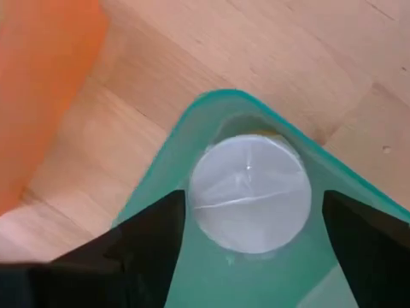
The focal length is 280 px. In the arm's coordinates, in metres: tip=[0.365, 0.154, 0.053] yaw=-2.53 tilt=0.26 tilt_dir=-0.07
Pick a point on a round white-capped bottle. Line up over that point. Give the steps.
Round white-capped bottle: pixel (252, 196)
Spot straight below the gripper: (261, 199)
Gap right in the picture ≈ -0.002 m
Gap up in the picture ≈ 0.004 m
Picture right, in the arm's axes = (cos(yaw), sin(yaw)) = (cos(-2.53), sin(-2.53)) = (-0.819, -0.574)
Picture up, in the arm's axes = (-sin(yaw), cos(yaw)) = (0.574, -0.819)
Move = gap right × picture right + gap up × picture up = -0.002 × (-0.819, -0.574) + 0.004 × (0.574, -0.819) = (0.004, -0.002) m
New position = tip + move = (0.365, 0.154) + (0.004, -0.002) = (0.369, 0.152) m
Length of the move = √(0.004² + (-0.002)²) = 0.004 m
Lined up before the move (within 0.02 m)? 0.004 < 0.02, so yes
